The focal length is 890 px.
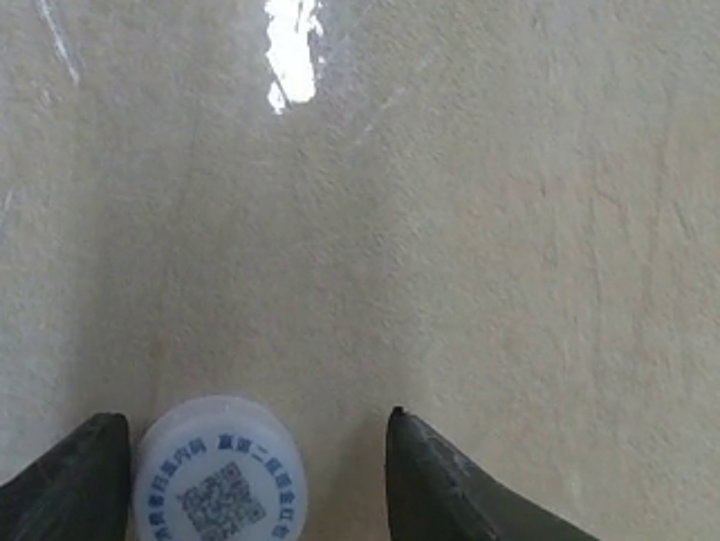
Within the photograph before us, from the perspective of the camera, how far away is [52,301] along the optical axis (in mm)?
144

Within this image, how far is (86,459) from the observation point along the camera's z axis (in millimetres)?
115

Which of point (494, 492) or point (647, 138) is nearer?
point (494, 492)

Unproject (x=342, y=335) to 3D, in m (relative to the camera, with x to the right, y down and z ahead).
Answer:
(-0.003, 0.011, 0.154)

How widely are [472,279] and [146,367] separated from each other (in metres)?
0.059

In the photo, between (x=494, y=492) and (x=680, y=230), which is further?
(x=680, y=230)

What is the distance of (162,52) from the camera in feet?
0.476

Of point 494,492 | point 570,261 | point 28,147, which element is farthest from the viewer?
point 570,261

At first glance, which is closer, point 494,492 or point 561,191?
point 494,492

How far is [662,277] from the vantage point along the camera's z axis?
0.165 meters

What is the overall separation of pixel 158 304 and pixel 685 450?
0.101 meters

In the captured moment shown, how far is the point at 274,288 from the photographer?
15.1cm

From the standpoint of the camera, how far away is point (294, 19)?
5.87 inches

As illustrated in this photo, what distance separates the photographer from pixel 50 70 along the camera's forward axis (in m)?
0.142

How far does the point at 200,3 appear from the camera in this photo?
0.478ft

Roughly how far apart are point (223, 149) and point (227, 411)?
0.044 meters

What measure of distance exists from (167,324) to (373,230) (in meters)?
0.039

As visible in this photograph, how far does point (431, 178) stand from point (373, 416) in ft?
0.140

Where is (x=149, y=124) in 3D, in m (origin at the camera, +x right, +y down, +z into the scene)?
(-0.035, -0.024, 0.145)

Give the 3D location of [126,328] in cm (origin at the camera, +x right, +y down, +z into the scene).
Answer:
(-4.0, 1.0, 14.7)

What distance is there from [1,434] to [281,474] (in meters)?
0.049

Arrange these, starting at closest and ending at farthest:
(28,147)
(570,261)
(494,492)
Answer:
1. (494,492)
2. (28,147)
3. (570,261)

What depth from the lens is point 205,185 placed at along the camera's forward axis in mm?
148
